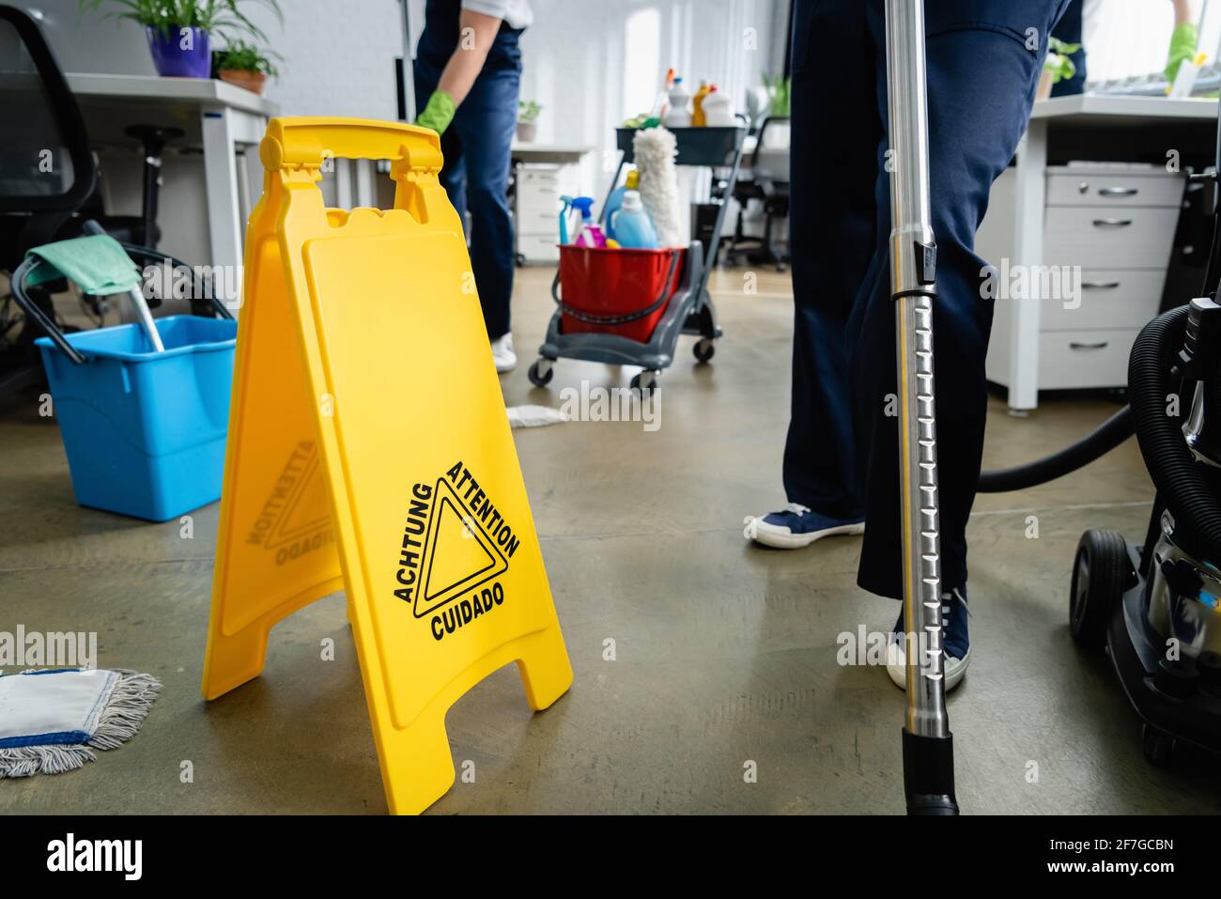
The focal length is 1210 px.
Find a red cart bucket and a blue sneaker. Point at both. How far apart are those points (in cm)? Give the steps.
Red cart bucket: pixel (617, 288), depth ≈ 277.4 cm
Blue sneaker: pixel (796, 527), depth ≈ 185.4 cm
Gap in the image plane ≈ 55.8 cm
Depth gap = 277.4 - 185.4 = 92.0 cm
Straight-line distance = sqrt(gap in the image plane^2 + depth gap^2) = sqrt(55.8^2 + 92.0^2) = 107.6 cm
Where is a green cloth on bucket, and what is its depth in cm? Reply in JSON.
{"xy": [86, 264], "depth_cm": 197.2}
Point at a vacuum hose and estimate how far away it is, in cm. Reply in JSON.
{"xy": [1061, 458], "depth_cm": 173.9}
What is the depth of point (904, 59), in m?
1.14
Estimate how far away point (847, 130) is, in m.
1.57
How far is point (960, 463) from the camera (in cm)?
140.1
